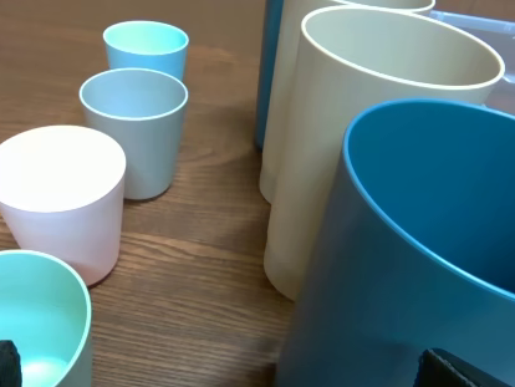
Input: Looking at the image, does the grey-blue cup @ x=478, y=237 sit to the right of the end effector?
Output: yes
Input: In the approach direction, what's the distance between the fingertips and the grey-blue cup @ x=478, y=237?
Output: 6.9 cm
